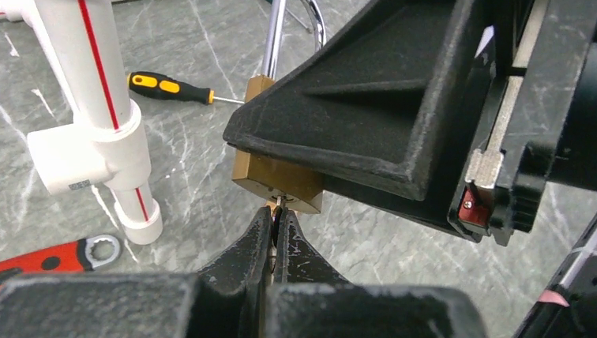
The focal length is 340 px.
Question: Of the point at (452, 65) and the key near (278, 204), which is a longer way from the camera?
Answer: key near (278, 204)

Question: I need to know which is nearer the camera, the point at (572, 152) or the point at (444, 245).
Answer: point at (572, 152)

Question: What's the depth to the point at (425, 131) in mm?
Answer: 75

